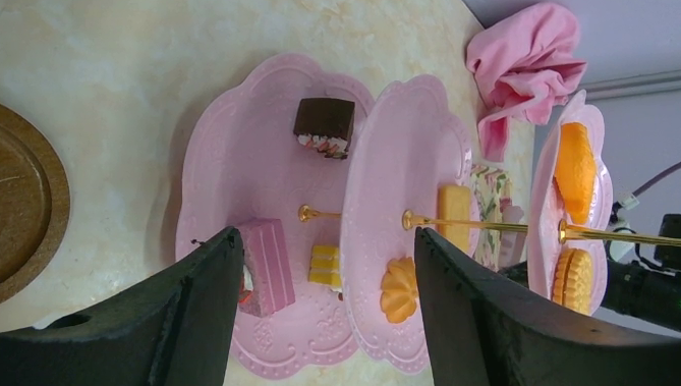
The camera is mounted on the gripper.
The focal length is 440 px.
Could you estimate how far the spot at (137,77) is from the camera in centimeters? about 27.4 centimeters
Depth of the spot at (256,281) from the viewer in centimeters? about 30.9 centimeters
Give me the depth of the spot at (241,64). (in centimeters) about 33.5 centimeters
Which sits further from the lens, the spot at (318,377) or the spot at (506,187)? the spot at (506,187)
How far from the spot at (174,256) is the spot at (256,281) in centimeters? about 5.8 centimeters
Which has the larger depth value, the spot at (174,256) or the spot at (361,154)? the spot at (174,256)
